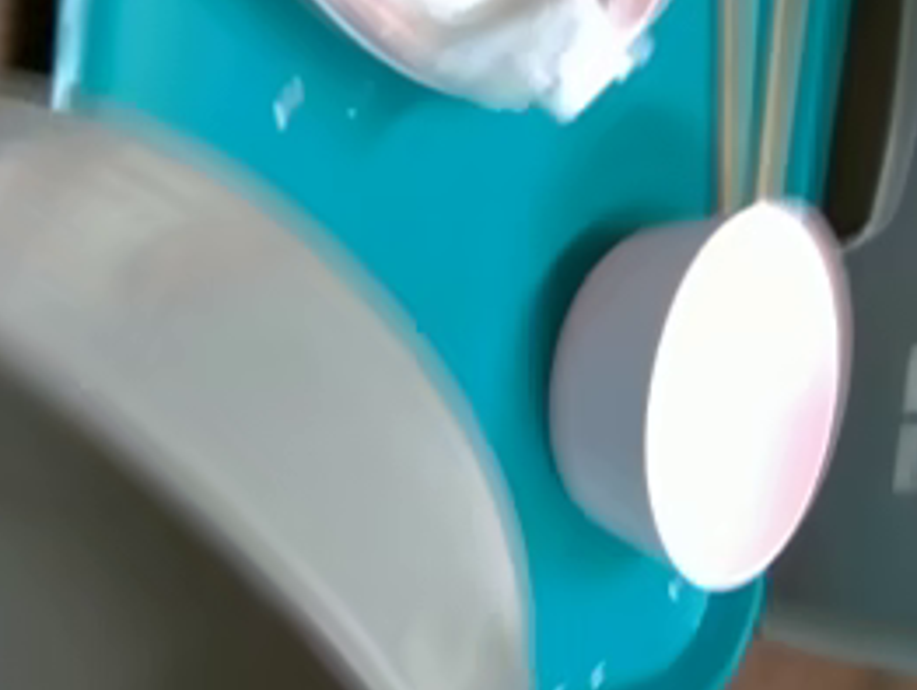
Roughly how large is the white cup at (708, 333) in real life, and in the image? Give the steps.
True span ~ 10.4 cm
Opposite edges: (662, 554), (733, 215)
Apparent span = sqrt((733 - 662)**2 + (554 - 215)**2) = 346 px
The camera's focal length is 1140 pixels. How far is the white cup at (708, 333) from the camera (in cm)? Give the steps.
Distance from the camera = focal length * true span / apparent span = 1140 * 10.4 / 346 = 34.3 cm
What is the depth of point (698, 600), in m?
0.436
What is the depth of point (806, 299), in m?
0.384
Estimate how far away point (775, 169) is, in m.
0.432
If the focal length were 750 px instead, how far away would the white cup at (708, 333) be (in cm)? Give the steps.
Distance from the camera = focal length * true span / apparent span = 750 * 10.4 / 346 = 22.5 cm
